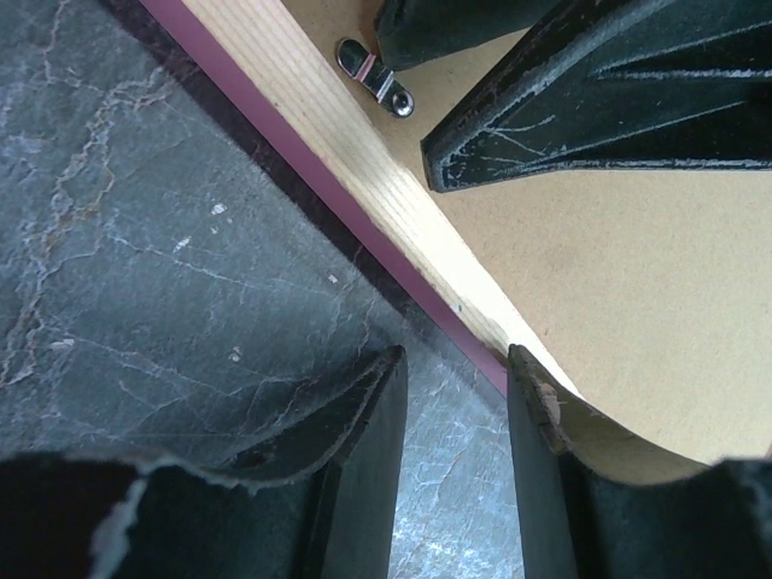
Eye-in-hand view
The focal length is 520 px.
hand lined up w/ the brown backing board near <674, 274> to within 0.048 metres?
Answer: No
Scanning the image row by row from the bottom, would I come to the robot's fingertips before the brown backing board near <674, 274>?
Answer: Yes.
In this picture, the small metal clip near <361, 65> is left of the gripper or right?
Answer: The small metal clip near <361, 65>? left.
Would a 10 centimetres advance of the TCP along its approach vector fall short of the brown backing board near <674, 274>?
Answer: No
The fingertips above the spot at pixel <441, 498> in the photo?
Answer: Yes.
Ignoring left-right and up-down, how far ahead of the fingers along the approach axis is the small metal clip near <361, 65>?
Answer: Approx. 4.0 centimetres.
